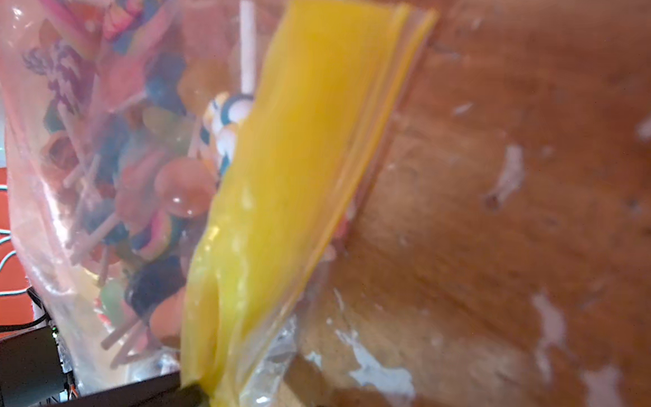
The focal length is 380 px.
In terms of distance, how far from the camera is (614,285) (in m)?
0.055

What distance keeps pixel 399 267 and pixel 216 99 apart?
0.208 ft

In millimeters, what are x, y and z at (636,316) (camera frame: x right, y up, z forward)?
(37, -13, 54)

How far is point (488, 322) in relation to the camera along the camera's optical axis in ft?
0.214

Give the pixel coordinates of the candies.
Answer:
(141,150)

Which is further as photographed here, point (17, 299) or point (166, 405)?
point (17, 299)

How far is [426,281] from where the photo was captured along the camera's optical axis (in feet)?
0.234

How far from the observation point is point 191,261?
4.08 inches

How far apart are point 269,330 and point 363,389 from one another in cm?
2.5

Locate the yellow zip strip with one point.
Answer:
[303, 123]

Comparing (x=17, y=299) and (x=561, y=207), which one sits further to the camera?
(x=17, y=299)

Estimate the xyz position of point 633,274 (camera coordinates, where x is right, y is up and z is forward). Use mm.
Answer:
(37, -8, 53)

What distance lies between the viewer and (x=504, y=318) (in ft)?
0.209

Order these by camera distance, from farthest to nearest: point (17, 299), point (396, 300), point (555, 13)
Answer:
point (17, 299)
point (396, 300)
point (555, 13)

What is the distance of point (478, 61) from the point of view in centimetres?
6.1

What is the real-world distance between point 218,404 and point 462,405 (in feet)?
0.197

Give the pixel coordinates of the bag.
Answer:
(7, 34)

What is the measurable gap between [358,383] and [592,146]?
6.0 cm

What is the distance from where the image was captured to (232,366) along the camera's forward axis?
9.2 cm

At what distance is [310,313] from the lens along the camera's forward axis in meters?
0.093
